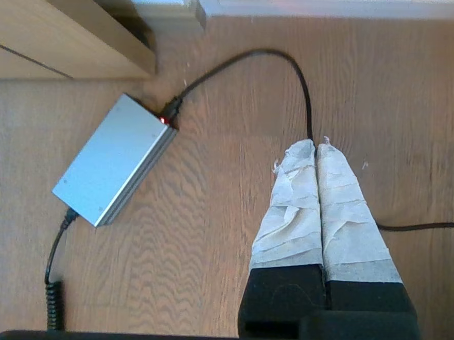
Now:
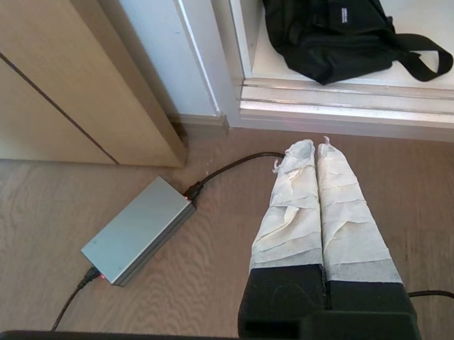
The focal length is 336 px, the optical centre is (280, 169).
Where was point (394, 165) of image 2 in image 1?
[424, 59]
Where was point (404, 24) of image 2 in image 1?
out of view
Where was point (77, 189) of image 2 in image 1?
[32, 112]
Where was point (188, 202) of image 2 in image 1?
[166, 127]
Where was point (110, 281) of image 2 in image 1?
[93, 223]
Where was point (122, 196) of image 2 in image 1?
[87, 118]
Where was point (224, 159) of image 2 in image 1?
[205, 62]
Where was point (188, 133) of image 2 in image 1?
[152, 29]
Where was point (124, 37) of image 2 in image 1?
out of view
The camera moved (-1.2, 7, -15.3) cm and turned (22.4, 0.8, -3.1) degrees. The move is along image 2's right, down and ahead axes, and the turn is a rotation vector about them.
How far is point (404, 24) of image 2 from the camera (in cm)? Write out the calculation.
Match in image 1: out of view, so can't triangulate
Depth by eye ≈ 86.7 cm
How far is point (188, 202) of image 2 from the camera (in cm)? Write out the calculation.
Match in image 1: (166, 127)
Lens distortion: small
With the camera's turn undone = (166, 127) rotated by (-22.4, -0.8, 3.1) degrees = (157, 254)
Parallax in y = 254 - 202 = 52 px
Pixels from centre = 254 - 169 = 85 px
Depth = (focal length · move down - pixels from centre · move ahead) / parallax = (336 · 7 - 85 · (-15.3)) / 52 = (2352 - (-1300.5)) / 52 = 3652.5 / 52 = 70.2 cm
